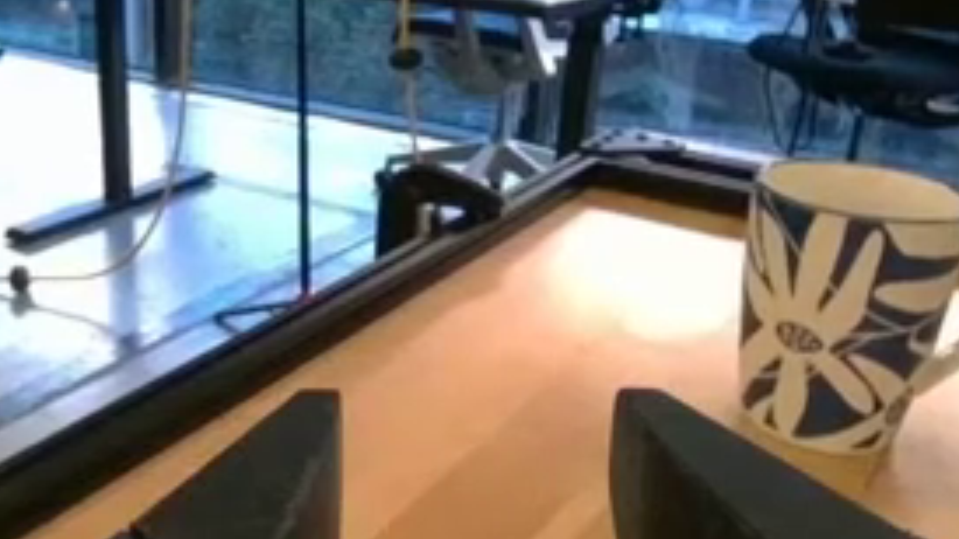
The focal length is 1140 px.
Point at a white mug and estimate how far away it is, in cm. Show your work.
Location: (841, 309)
Opposite edges: (882, 449), (897, 173)
Apparent size = sqrt((897 - 882)^2 + (449 - 173)^2) = 276 px
Actual size ≈ 11.8 cm
Distance from the camera = focal length * actual size / apparent size = 1140 * 11.8 / 276 = 48.7 cm
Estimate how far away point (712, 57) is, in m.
3.26
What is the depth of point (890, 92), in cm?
269.8
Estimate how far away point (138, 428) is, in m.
0.46
